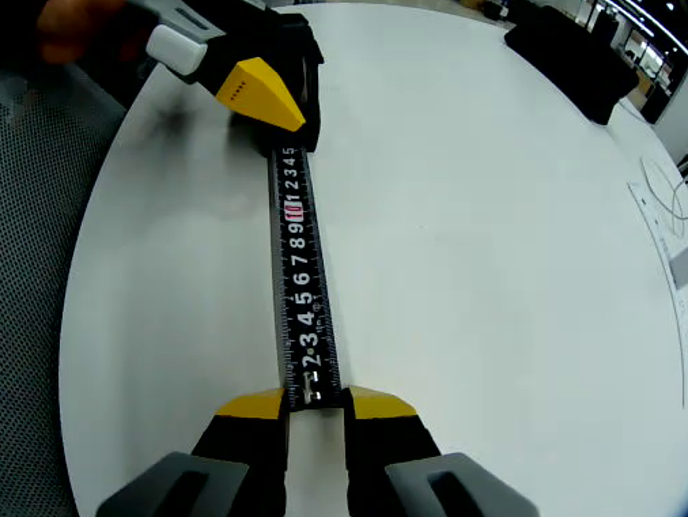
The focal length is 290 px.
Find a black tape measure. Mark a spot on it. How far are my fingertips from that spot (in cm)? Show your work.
Where the fingertips would meet: pixel (316, 386), depth ≈ 12.5 cm
Black tape measure: pixel (303, 327), depth ≈ 12.6 cm
Ahead = object depth - fingertip depth = 12.6 - 12.5 = 0.1 cm
Right of the fingertips ≈ -0.6 cm
Down from the fingertips ≈ -2.9 cm
Straight-line distance = √(ahead² + right² + down²) = √(0.1² + (-0.6)² + (-2.9)²) = 3.0 cm
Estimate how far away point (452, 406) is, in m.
0.117
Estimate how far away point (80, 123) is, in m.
0.199
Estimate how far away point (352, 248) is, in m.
0.157
